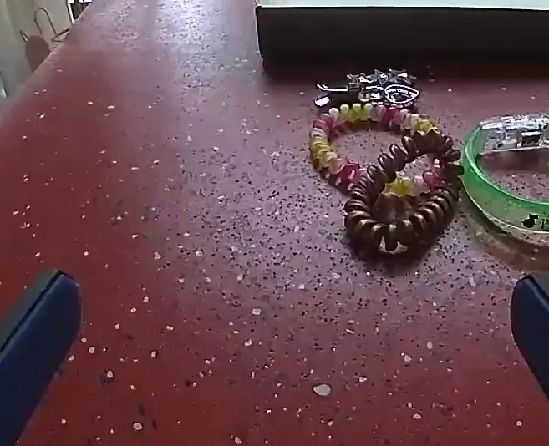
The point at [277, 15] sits 29.2 centimetres from the camera.
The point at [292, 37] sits 30.1 centimetres from the camera.
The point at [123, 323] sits 18.5 centimetres from the camera.
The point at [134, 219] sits 22.3 centimetres from the camera.
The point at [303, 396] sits 16.3 centimetres from the camera.
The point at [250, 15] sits 36.4 centimetres from the camera.
